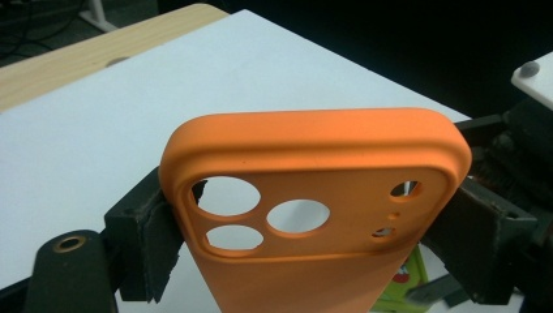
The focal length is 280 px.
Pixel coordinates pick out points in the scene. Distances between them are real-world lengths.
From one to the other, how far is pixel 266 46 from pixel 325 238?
405 millimetres

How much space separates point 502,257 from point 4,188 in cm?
31.3

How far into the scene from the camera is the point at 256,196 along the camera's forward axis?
0.867ft

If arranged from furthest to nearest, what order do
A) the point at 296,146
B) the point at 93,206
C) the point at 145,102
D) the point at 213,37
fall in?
the point at 213,37
the point at 145,102
the point at 93,206
the point at 296,146

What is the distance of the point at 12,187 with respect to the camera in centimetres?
22.6

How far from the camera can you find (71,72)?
352 millimetres

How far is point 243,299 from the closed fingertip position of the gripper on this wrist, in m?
0.055

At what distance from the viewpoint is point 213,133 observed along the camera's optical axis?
0.204 feet

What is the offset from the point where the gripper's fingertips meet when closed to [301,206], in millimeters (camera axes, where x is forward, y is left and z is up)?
(153, -14, -40)

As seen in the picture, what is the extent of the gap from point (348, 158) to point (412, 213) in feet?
0.098

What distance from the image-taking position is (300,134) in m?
0.061

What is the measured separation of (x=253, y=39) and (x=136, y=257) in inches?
16.93

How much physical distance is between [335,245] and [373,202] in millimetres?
22

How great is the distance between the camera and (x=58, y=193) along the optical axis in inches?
9.05

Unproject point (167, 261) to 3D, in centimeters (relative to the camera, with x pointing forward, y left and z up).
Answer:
(7.7, 3.0, -2.9)

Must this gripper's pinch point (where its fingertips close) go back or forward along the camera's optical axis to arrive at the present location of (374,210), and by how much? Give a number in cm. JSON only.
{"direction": "back", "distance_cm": 3.9}

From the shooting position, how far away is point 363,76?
43.7cm

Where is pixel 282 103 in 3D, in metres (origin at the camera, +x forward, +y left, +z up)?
(0.357, -0.007, 0.067)

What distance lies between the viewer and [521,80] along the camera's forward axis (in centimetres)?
14.9

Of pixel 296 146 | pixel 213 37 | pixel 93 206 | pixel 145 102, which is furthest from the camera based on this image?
pixel 213 37

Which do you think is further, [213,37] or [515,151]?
[213,37]

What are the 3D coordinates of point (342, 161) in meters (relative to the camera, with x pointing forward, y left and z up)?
(0.061, -0.014, -0.001)

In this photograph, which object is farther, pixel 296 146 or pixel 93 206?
pixel 93 206

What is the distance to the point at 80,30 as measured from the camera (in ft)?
4.985

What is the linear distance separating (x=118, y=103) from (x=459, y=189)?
32.5cm

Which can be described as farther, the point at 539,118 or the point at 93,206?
the point at 93,206

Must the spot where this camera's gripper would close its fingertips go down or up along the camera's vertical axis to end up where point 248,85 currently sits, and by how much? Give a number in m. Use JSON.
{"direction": "up", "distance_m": 0.100}
